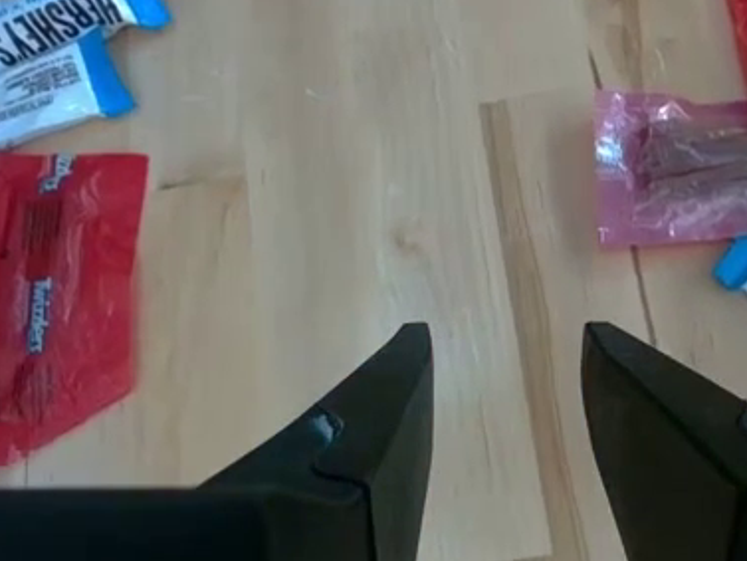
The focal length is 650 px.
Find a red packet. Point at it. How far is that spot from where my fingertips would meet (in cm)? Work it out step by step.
Where the fingertips would meet: at (527, 359), depth ≈ 10.9 cm
Red packet: at (44, 351), depth ≈ 21.7 cm
Forward = object depth - fingertip depth = 21.7 - 10.9 = 10.8 cm
Right of the fingertips ≈ -15.3 cm
Down from the fingertips ≈ 1.6 cm
Distance = √(forward² + right² + down²) = √(10.8² + (-15.3)² + 1.6²) = 18.8 cm
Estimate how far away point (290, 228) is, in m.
0.229
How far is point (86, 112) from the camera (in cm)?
23.3
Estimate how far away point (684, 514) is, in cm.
7.4
